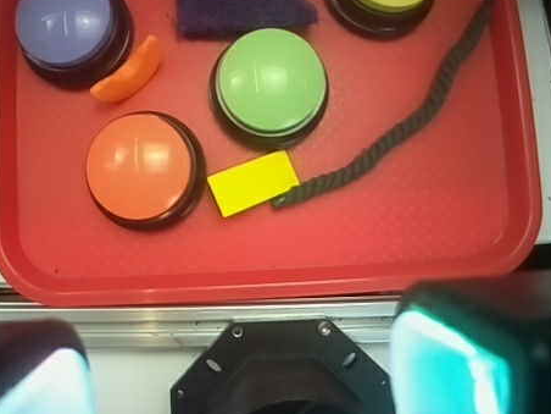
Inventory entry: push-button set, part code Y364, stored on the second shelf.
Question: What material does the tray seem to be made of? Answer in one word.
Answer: Plastic

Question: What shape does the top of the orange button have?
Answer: Round and slightly domed

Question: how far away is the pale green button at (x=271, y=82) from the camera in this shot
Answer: 27.7cm

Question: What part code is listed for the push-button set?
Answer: The part code listed for the push-button set is Y364.

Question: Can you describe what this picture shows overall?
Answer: A tray holds several round, coloured push buttons along with a few loose items, including a block, a rope and a piece of fuzzy fabric. Parts of the gripper show along the bottom edge of the picture.

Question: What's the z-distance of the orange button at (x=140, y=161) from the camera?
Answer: 26.5cm

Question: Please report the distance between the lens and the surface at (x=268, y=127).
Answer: 28.0cm

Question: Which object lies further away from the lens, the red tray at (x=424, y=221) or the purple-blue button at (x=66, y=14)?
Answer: The red tray

